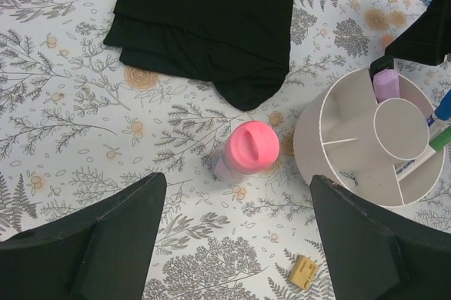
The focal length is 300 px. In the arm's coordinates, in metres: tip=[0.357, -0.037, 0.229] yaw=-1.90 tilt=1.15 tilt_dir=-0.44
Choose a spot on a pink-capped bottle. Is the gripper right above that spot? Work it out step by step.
Pink-capped bottle: pixel (248, 152)
Spot straight below the gripper: (196, 205)
Offset right in the image: about 0.028 m
Offset up in the image: about 0.034 m
Image right, in the arm's axes = (cos(yaw), sin(yaw)) = (cos(-1.90), sin(-1.90)) = (-0.323, -0.946)
Image up, in the arm's axes = (-sin(yaw), cos(yaw)) = (0.946, -0.323)
Move = offset right * image right + offset up * image up = 0.028 * (-0.323, -0.946) + 0.034 * (0.946, -0.323) = (0.023, -0.037) m
Target = tip + move = (0.357, -0.037) + (0.023, -0.037) = (0.380, -0.074) m
Length of the move = sqrt(0.023^2 + (-0.037)^2) = 0.044 m
Lined up (within 0.02 m)? 0.044 >= 0.02, so no
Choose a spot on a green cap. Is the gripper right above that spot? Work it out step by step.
Green cap: pixel (449, 134)
Spot straight below the gripper: (196, 205)
Offset right in the image: about 0.246 m
Offset up in the image: about 0.068 m
Image right, in the arm's axes = (cos(yaw), sin(yaw)) = (cos(-1.90), sin(-1.90)) = (-0.323, -0.946)
Image up, in the arm's axes = (-sin(yaw), cos(yaw)) = (0.946, -0.323)
Move = offset right * image right + offset up * image up = 0.246 * (-0.323, -0.946) + 0.068 * (0.946, -0.323) = (-0.015, -0.255) m
Target = tip + move = (0.357, -0.037) + (-0.015, -0.255) = (0.342, -0.292) m
Length of the move = sqrt((-0.015)^2 + (-0.255)^2) = 0.255 m
Lined up (within 0.02 m)? 0.255 >= 0.02, so no
